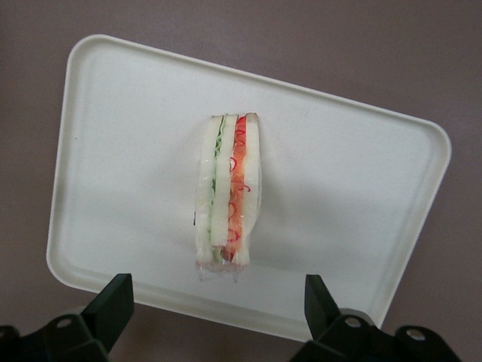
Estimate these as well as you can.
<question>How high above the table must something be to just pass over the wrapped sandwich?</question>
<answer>It reaches 105 millimeters.</answer>
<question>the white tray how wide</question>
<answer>Close to 271 millimeters.</answer>
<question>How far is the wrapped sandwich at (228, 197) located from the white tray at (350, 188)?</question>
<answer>Approximately 148 millimeters.</answer>
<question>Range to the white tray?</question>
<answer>Depth: 304 millimeters.</answer>
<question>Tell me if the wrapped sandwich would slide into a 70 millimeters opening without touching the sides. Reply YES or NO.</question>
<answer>YES</answer>
